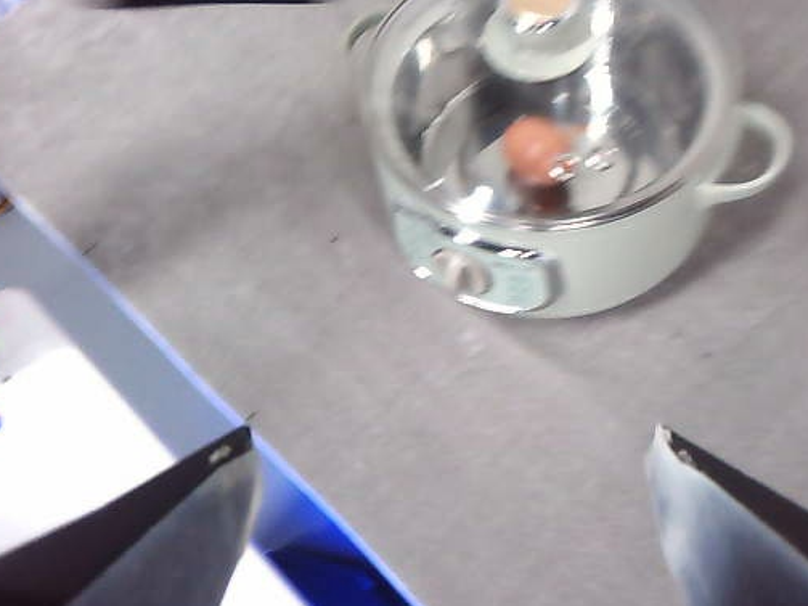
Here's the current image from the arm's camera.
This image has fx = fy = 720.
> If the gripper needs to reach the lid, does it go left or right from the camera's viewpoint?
Right.
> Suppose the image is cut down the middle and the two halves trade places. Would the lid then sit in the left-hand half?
Yes.
